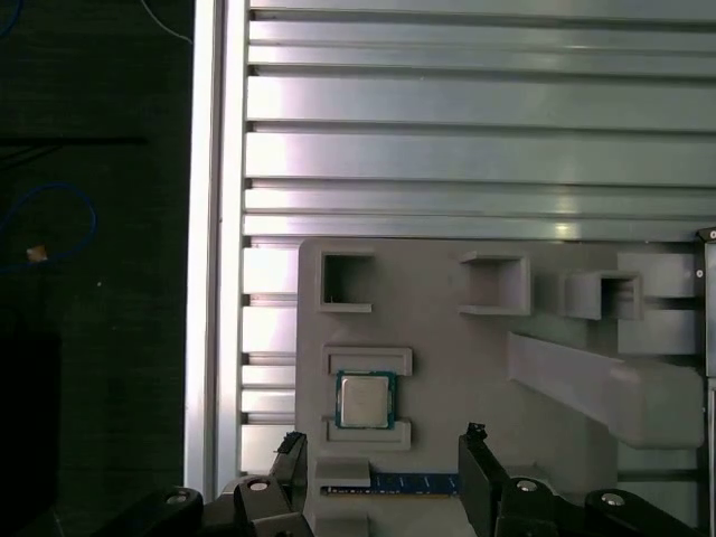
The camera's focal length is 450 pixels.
Operator: Please give distance of the cpu at (365, 401) from pixel (209, 443). A rough figure will do.
Robot: 5 inches
Operator: What's the z-distance of the cpu at (365, 401) from the camera? A rough figure will do.
Robot: 11 inches
Operator: What's the distance from my viewpoint to pixel (542, 319)? A rough figure will do.
Robot: 12 inches
Operator: Give me the depth of pixel (209, 443). A rough figure will do.
Robot: 12 inches
Operator: Depth comparison between pixel (453, 422) and pixel (128, 148): which is farther?
Robot: pixel (128, 148)
Operator: So how far away from us is pixel (231, 56) in this picture? A rough figure will do.
Robot: 12 inches
